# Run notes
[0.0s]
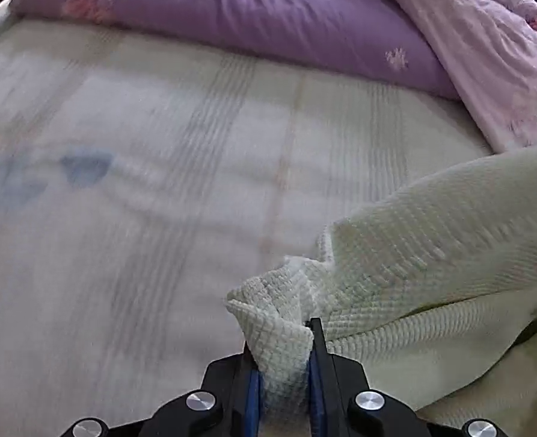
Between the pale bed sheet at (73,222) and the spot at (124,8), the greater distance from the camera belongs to the spot at (124,8).
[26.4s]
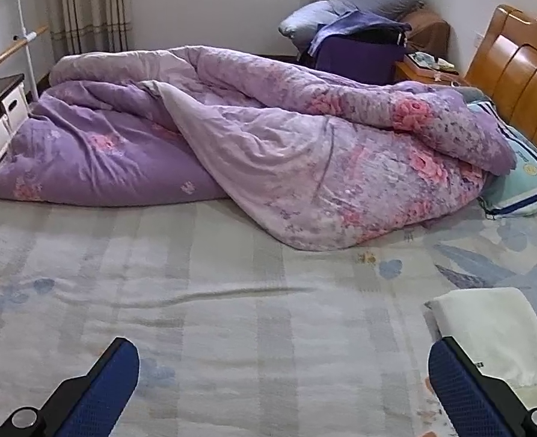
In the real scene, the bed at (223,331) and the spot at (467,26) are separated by 218.5 centimeters, point to point.
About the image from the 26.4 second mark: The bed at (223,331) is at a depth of 70.6 centimeters.
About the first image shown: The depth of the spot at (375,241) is 13.6 centimeters.
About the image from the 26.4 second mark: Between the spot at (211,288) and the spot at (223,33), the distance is 275.4 centimeters.
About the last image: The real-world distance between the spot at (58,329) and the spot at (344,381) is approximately 59.6 centimeters.
